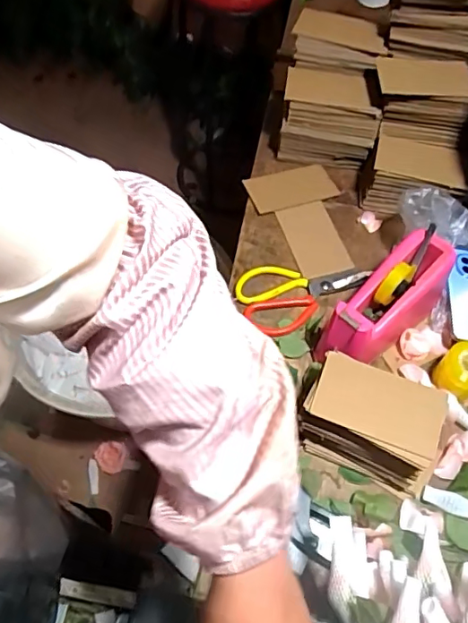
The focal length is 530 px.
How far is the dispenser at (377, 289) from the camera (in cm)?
67.8
